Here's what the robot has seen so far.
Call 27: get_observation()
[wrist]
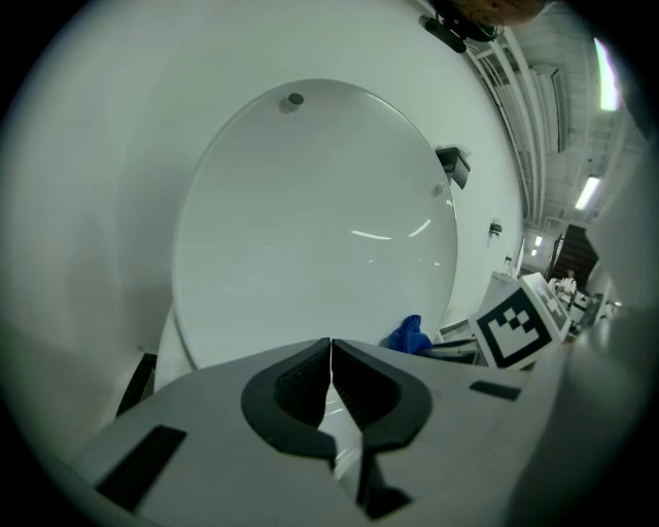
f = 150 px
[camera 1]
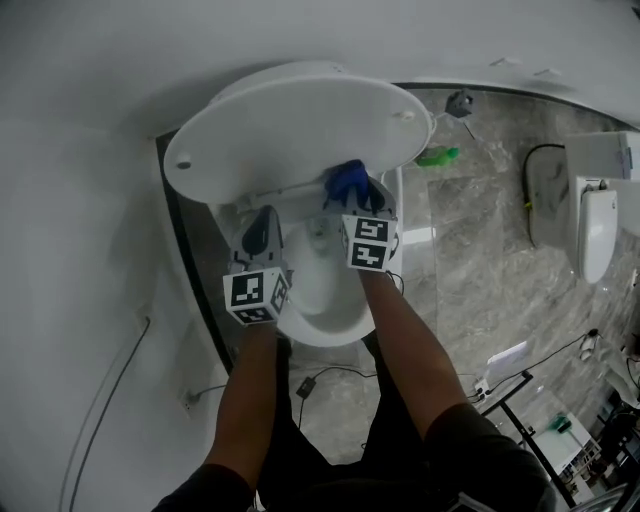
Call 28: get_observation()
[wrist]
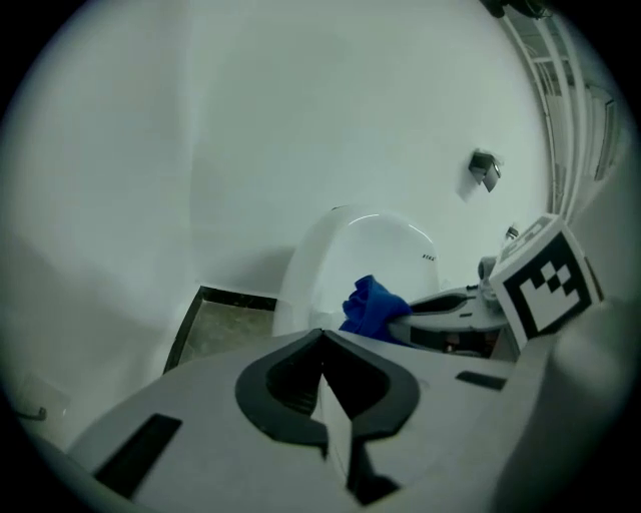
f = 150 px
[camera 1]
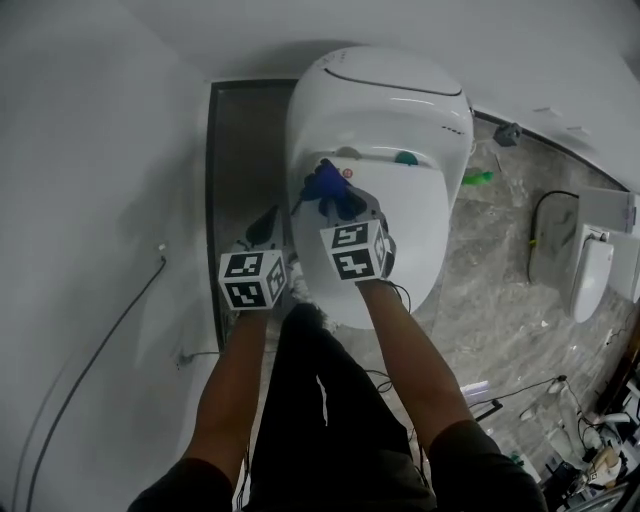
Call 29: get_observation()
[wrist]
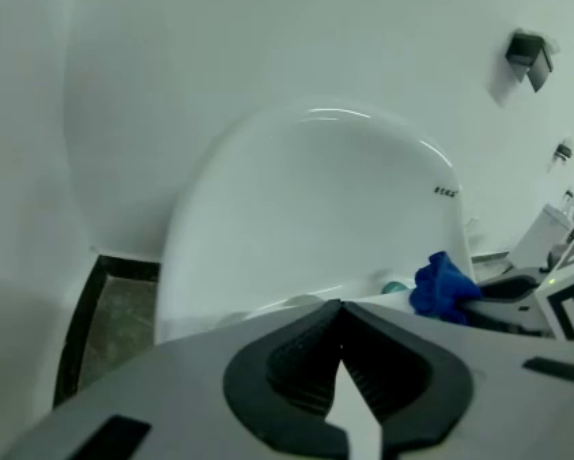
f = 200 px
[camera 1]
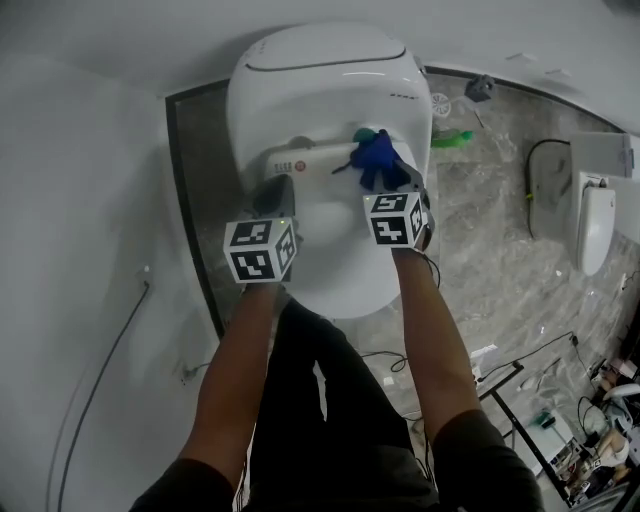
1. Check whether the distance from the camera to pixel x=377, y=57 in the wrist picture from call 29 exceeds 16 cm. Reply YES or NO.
YES.
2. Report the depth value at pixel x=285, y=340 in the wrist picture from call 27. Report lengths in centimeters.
15.1 cm.
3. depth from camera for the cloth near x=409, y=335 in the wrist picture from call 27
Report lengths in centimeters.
20.3 cm.
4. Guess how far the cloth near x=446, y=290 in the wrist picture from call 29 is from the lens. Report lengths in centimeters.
18.1 cm.
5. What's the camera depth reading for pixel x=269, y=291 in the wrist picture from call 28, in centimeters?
63.6 cm.
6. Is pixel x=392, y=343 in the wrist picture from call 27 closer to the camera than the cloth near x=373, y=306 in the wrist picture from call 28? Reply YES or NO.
NO.
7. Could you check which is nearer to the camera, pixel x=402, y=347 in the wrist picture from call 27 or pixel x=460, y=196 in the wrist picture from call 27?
Pixel x=402, y=347 in the wrist picture from call 27.
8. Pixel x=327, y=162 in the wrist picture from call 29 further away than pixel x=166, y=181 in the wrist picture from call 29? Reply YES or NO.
NO.
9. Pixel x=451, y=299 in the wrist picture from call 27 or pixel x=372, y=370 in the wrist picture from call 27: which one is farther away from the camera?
Pixel x=451, y=299 in the wrist picture from call 27.
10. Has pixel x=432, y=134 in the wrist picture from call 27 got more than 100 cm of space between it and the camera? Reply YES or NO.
NO.
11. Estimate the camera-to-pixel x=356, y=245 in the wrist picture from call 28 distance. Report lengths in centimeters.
24.8 cm.
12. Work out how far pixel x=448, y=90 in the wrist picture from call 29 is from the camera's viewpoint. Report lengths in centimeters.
35.6 cm.
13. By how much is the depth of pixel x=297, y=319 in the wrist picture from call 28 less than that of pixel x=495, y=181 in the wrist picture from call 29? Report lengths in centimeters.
41.7 cm.
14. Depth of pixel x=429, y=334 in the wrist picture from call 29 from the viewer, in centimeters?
6.6 cm.
